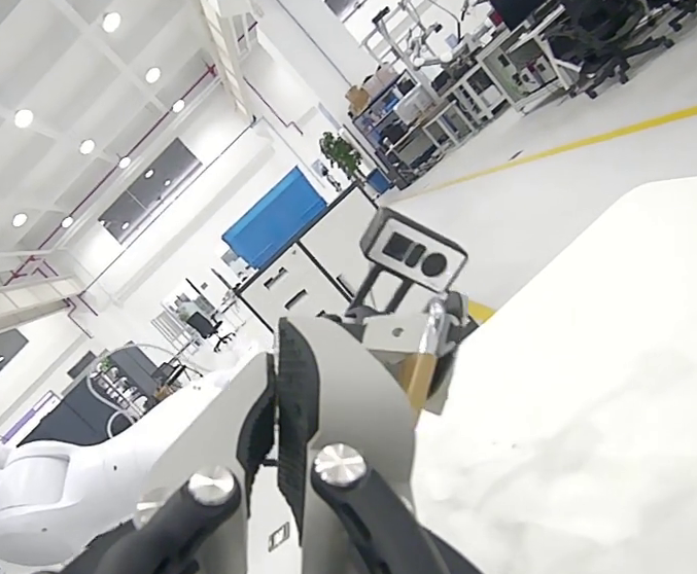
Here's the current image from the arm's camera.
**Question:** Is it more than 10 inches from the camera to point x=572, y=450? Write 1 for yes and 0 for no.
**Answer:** 1

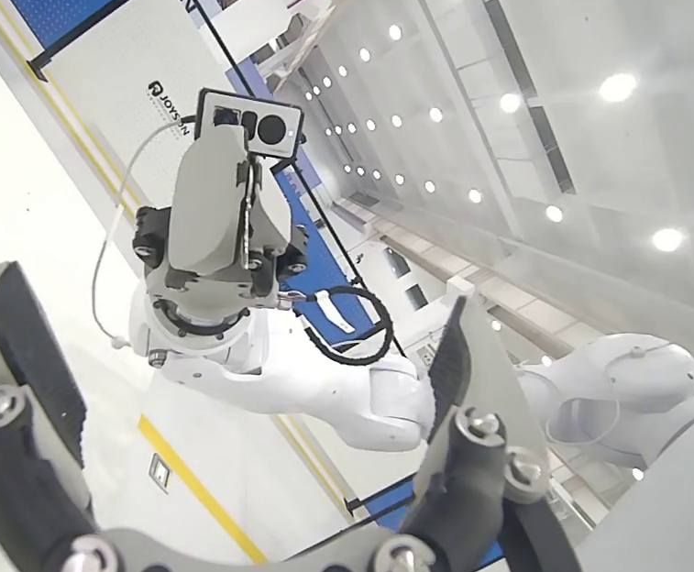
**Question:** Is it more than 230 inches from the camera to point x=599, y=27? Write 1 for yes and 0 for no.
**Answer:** 0

